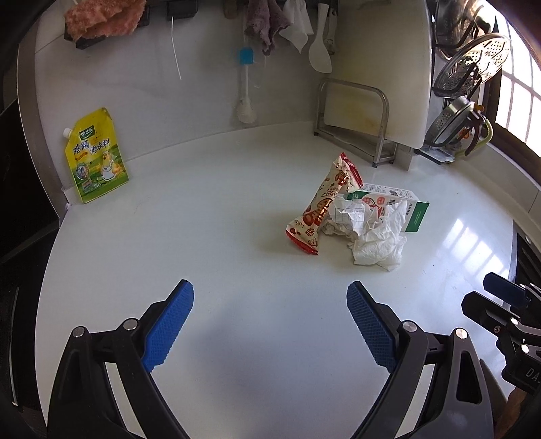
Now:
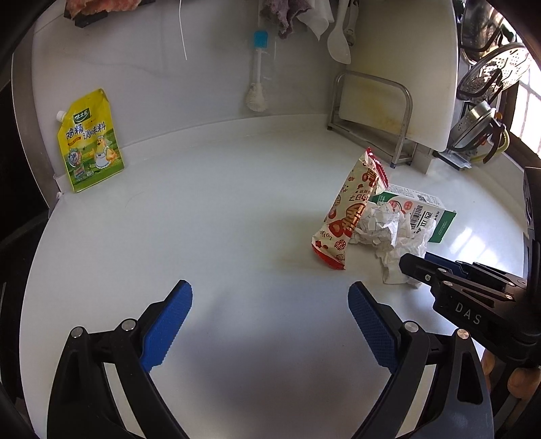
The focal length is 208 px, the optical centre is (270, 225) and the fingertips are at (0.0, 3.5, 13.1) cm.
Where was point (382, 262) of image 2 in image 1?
[352, 248]
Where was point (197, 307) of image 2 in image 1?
[198, 305]
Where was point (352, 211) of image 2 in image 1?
[321, 204]
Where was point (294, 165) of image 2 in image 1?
[281, 170]
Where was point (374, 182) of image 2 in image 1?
[343, 181]
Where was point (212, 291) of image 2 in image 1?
[211, 289]
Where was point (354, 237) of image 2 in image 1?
[329, 229]
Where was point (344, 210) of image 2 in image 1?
[316, 204]
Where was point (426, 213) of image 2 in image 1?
[399, 206]
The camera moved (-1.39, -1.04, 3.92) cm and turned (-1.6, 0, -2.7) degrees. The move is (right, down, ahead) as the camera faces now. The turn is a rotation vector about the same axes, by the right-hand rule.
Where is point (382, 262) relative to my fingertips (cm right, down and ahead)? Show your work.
Match in image 1: (352, 248)
Lens distortion: too large to triangulate
Depth ≈ 18.9 cm
Right of the camera ≈ 11.5 cm
Down from the camera ≈ 3.7 cm
Offset = (right, down, depth) − fingertips = (11.5, 3.7, 18.9) − (0.0, 3.5, 13.1) = (11.5, 0.2, 5.8) cm
Between the fingers? no
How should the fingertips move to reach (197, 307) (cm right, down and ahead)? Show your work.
Match in image 1: (198, 305)
Lens distortion: too large to triangulate
Depth ≈ 15.3 cm
Right of the camera ≈ -5.9 cm
Down from the camera ≈ 6.6 cm
Offset = (right, down, depth) − fingertips = (-5.9, 6.6, 15.3) − (0.0, 3.5, 13.1) = (-5.9, 3.1, 2.2) cm
Between the fingers? no
